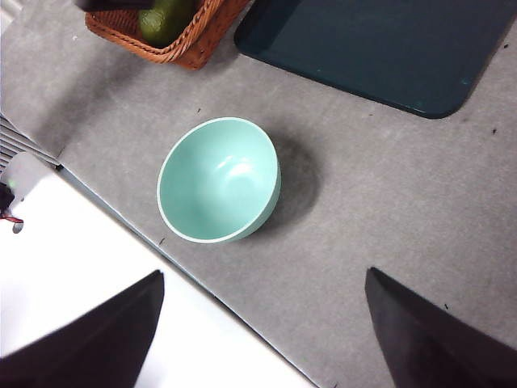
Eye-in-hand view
1. how far do my fingers have to go to hit the dark flat tray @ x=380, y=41, each way
A. right by 11.5 cm, up by 8.1 cm, forward by 29.3 cm
B. right by 11.5 cm, down by 8.1 cm, forward by 29.3 cm
C. left by 11.5 cm, down by 8.1 cm, forward by 29.3 cm
D. left by 11.5 cm, up by 8.1 cm, forward by 29.3 cm
A
